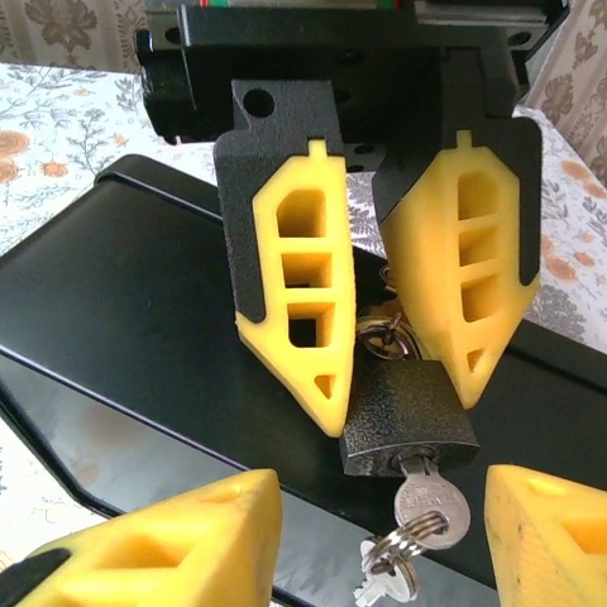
In photo terms, if a rope tied to the padlock is pulled leftwards, does the padlock move toward the centre or away from the centre? toward the centre
Poking the padlock so it moves away from the image's vertical centre line: right or left side? left
